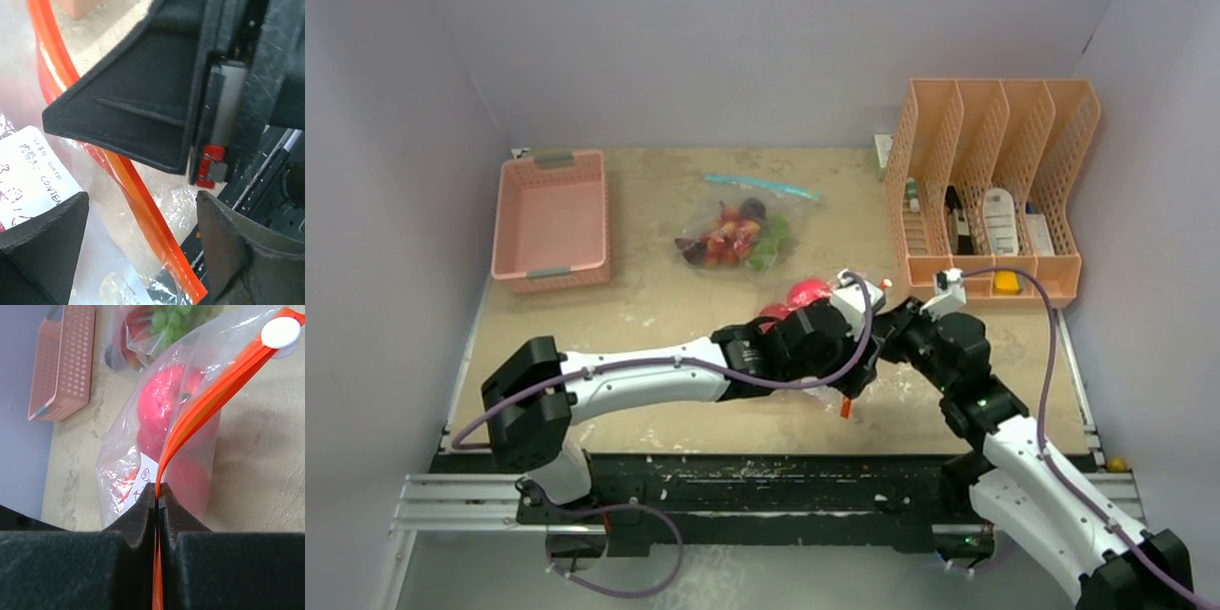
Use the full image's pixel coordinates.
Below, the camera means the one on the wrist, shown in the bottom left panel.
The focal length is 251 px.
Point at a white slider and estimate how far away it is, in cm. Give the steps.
Location: (281, 332)
Endpoints: (274, 319), (291, 353)
Span in pixels = sqrt((291 - 274)^2 + (353 - 319)^2) = 38 px
Actual span: about 1.7 cm
Depth = focal length * actual span / span in pixels = 251 * 1.7 / 38 = 11.2 cm
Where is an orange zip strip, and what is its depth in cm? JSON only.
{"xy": [225, 381], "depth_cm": 11.7}
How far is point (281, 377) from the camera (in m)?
0.25
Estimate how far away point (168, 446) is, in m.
0.13
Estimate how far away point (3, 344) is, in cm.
71.3
